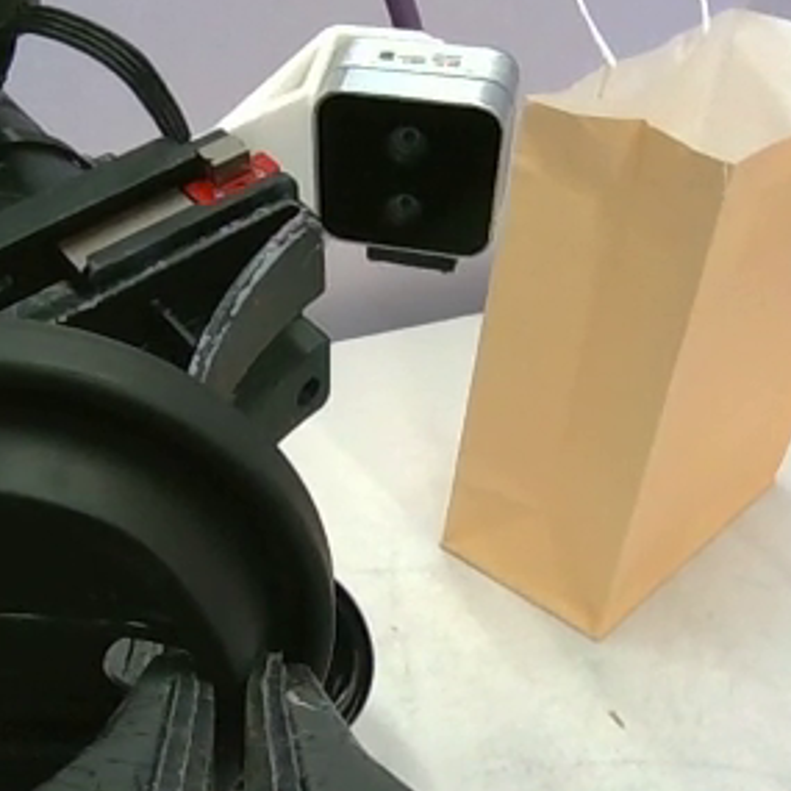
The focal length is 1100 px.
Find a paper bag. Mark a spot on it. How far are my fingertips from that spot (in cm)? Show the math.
Where the fingertips would meet: at (217, 650), depth ≈ 14.9 cm
Paper bag: at (703, 184), depth ≈ 44.5 cm
Forward = object depth − fingertip depth = 44.5 − 14.9 = 29.6 cm
Right of the fingertips ≈ 19.4 cm
Down from the fingertips ≈ -15.3 cm
Total distance = √(forward² + right² + down²) = √(29.6² + 19.4² + (-15.3)²) = 38.6 cm
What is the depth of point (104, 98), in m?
0.716
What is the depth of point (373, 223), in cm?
26.2
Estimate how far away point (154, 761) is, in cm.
10.6
